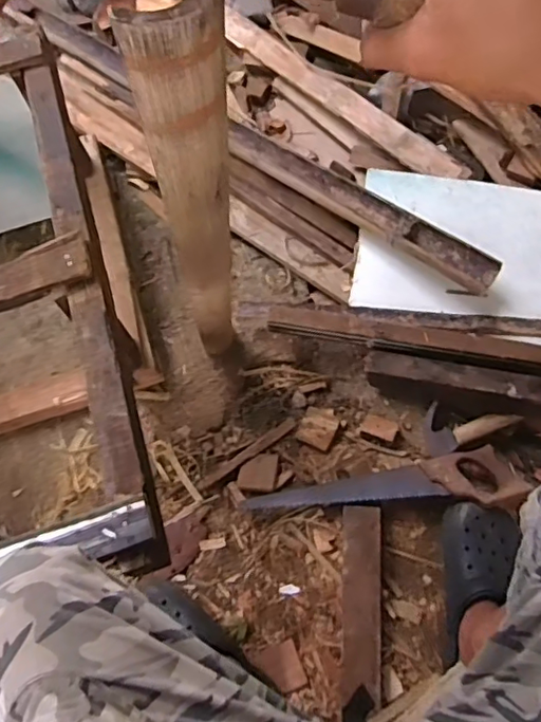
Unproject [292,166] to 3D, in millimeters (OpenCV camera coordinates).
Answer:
(43, -382, 1139)

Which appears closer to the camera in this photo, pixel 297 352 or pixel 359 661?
pixel 359 661

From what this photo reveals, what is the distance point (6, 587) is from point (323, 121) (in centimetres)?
104.3

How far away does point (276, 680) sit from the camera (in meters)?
0.907

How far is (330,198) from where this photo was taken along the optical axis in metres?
1.063

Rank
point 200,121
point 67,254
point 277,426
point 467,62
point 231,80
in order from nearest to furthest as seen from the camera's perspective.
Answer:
point 467,62, point 200,121, point 67,254, point 277,426, point 231,80

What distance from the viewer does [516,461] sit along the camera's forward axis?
0.985 m

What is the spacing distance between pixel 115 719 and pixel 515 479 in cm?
65.9

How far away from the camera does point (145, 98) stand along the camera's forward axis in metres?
0.306

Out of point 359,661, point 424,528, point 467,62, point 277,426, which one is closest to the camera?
point 467,62

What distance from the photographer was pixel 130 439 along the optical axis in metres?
0.690

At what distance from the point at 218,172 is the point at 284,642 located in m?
0.754

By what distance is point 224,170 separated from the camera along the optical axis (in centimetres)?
43.5

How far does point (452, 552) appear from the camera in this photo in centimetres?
89.9

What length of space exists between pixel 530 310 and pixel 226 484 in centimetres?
61.7

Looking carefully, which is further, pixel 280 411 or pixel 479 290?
pixel 280 411

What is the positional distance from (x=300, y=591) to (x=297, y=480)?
0.553ft

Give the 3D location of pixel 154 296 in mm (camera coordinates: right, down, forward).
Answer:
(-226, -128, 1162)

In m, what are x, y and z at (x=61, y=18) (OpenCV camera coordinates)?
(-0.529, -0.868, 1.461)

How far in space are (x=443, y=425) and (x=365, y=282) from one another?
281 mm

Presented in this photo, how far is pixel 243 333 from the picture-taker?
1.099m

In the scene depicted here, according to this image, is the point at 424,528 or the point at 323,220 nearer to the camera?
the point at 424,528

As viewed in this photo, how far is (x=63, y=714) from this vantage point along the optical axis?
0.467 meters
